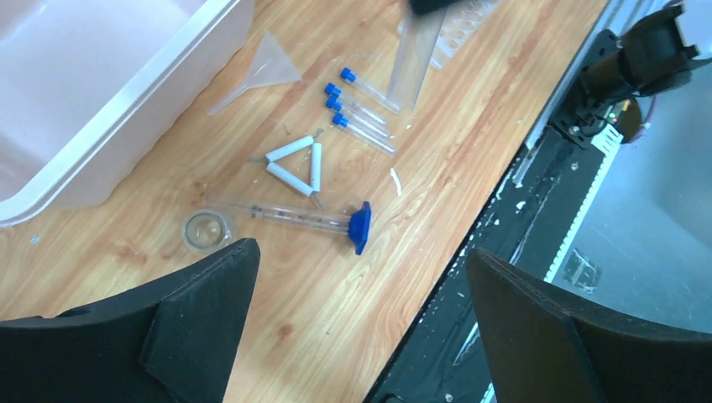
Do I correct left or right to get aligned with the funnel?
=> left
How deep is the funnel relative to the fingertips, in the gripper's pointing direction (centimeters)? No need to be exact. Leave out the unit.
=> 28
